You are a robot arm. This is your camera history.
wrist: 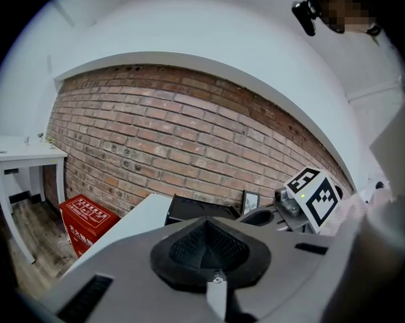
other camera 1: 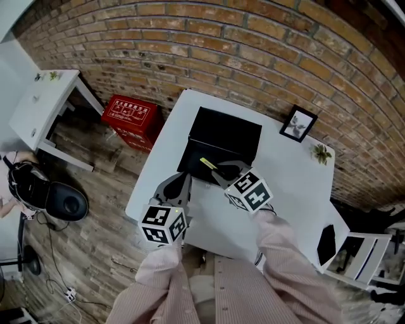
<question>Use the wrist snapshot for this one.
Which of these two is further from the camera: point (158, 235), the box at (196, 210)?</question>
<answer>the box at (196, 210)</answer>
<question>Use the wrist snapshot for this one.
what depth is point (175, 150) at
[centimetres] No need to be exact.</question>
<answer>~48 centimetres</answer>
